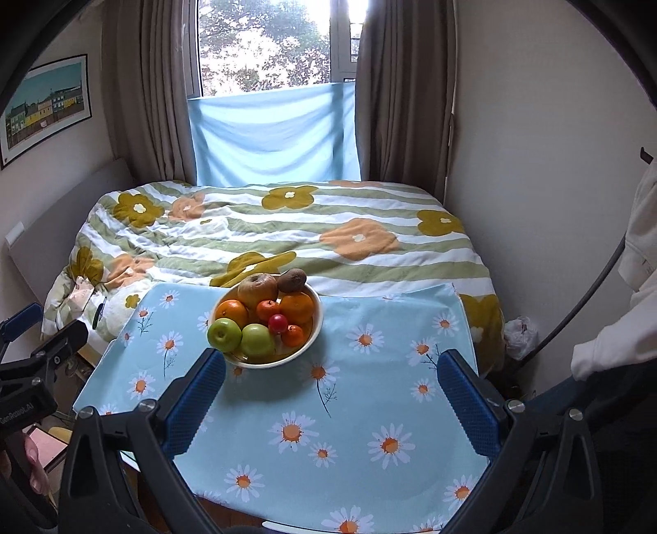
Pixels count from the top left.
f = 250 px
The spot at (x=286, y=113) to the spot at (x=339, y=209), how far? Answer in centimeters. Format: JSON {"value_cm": 80.6}
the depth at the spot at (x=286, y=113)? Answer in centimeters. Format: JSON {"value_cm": 129.2}
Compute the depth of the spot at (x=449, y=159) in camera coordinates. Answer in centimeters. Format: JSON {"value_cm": 123.9}
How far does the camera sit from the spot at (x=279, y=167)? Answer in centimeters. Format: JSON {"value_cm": 152.0}
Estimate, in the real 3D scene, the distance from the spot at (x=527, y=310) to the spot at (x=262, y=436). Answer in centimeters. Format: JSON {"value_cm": 91.2}
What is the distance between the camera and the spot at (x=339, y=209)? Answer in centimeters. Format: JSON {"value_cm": 108.3}
